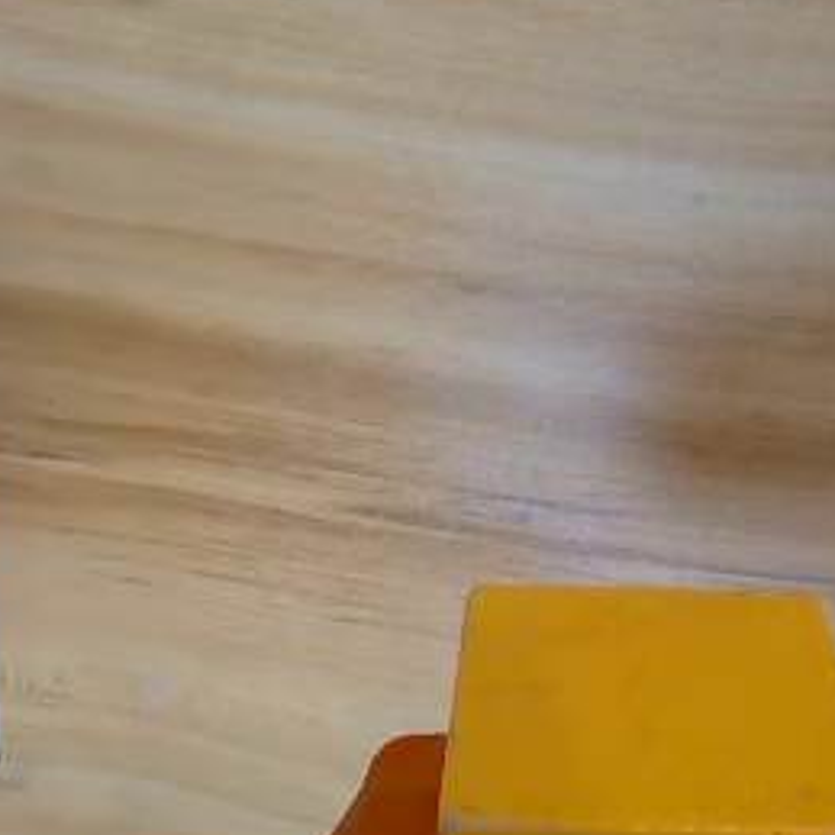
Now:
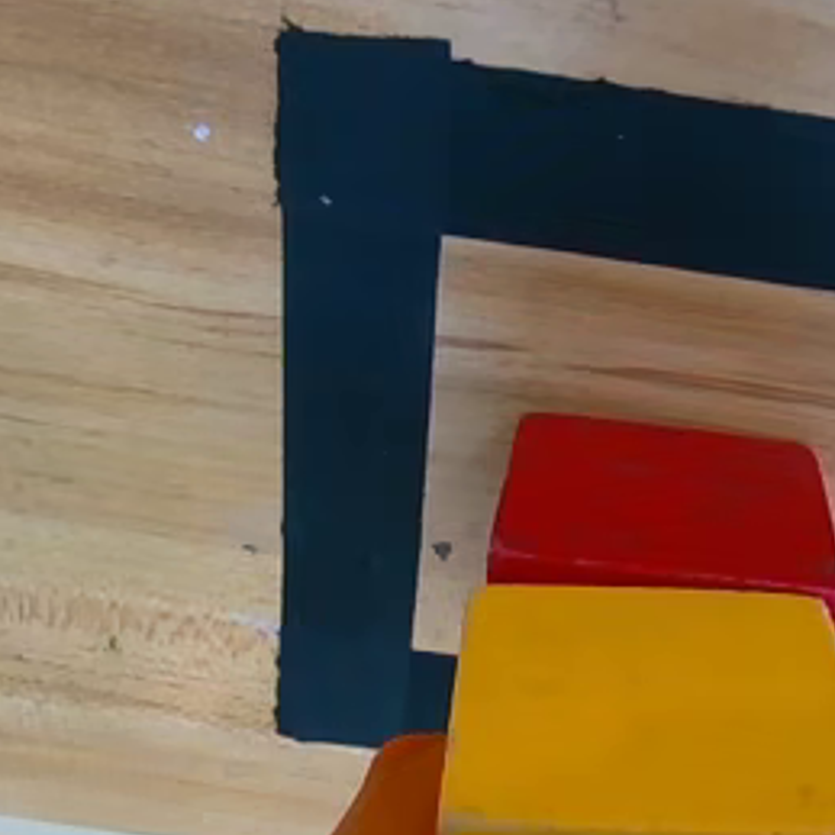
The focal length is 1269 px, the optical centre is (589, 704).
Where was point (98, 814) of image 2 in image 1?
out of view
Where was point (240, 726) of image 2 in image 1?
out of view
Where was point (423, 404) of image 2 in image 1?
out of view
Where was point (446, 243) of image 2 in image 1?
out of view
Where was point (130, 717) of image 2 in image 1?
out of view
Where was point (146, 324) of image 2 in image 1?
out of view
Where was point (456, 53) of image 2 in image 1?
out of view
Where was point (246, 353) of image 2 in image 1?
out of view
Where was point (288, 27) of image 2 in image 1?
out of view
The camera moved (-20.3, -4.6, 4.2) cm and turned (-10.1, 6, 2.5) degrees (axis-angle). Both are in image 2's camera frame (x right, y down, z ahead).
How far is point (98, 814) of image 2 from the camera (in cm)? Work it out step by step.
Match in image 1: out of view, so can't triangulate
Depth ≈ 21.6 cm
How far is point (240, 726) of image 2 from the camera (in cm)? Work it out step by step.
Match in image 1: out of view, so can't triangulate
Depth ≈ 20.4 cm
